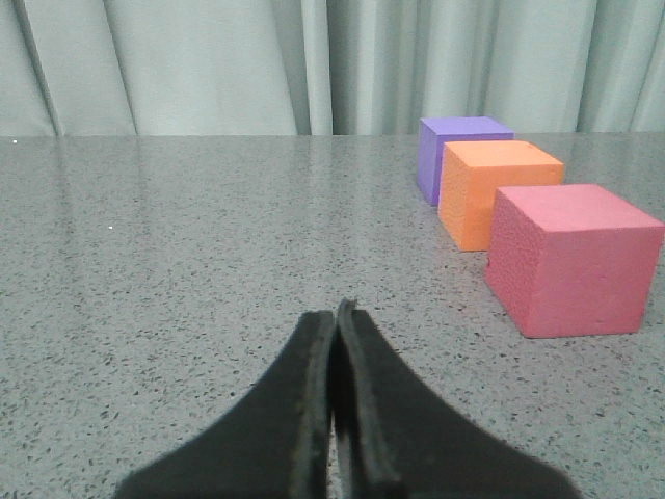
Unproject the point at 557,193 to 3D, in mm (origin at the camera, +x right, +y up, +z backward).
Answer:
(120, 17, -274)

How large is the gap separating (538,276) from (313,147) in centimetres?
38.4

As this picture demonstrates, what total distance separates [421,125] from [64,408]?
34.0cm

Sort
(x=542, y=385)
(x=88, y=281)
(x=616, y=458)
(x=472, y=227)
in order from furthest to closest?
(x=472, y=227), (x=88, y=281), (x=542, y=385), (x=616, y=458)

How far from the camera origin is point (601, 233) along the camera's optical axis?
232 mm

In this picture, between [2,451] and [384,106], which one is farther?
[384,106]

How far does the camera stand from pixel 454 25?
23.54 inches

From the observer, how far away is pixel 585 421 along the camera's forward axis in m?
0.205

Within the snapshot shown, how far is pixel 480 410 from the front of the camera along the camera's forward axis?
211 millimetres

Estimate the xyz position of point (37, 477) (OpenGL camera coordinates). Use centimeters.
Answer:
(-10.5, -8.9, -18.2)

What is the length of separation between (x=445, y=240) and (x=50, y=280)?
255mm

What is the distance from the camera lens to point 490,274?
29.6 cm

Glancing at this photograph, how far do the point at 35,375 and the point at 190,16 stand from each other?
0.469 m

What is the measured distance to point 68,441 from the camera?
0.198 meters

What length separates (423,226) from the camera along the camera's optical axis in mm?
382

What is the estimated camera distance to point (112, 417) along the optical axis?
20.9 centimetres

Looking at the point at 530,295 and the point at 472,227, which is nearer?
the point at 530,295

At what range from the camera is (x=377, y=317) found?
0.271 metres

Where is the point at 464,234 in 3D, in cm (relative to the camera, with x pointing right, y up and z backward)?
(8.7, -0.5, -33.8)

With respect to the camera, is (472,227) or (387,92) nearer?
(472,227)

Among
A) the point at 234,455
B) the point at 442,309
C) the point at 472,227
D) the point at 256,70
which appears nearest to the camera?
the point at 234,455

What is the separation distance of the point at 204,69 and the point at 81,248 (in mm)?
329

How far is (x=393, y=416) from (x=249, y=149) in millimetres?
526
